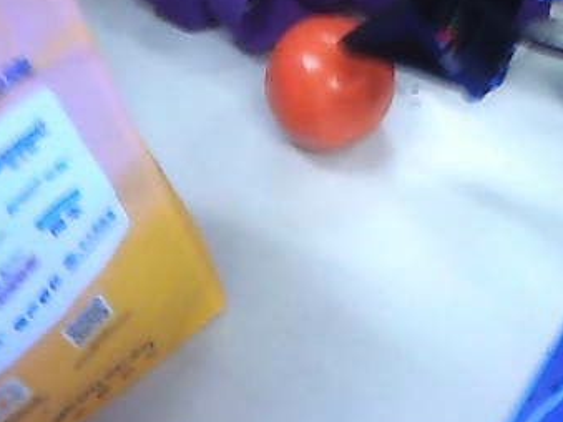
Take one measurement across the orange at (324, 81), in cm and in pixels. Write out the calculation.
Physical span ≈ 7.7 cm
Edges: (285, 31), (367, 135)
Apparent span = √((367 − 285)² + (135 − 31)²) = 132 px
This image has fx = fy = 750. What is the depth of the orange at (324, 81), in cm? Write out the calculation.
Distance from the camera = focal length × physical span / apparent span = 750 × 7.7 / 132 = 43.8 cm
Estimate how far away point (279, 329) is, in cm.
39.5
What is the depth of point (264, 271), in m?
0.417
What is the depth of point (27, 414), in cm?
30.3
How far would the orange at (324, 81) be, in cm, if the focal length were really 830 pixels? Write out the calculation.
Distance from the camera = focal length × physical span / apparent span = 830 × 7.7 / 132 = 48.4 cm
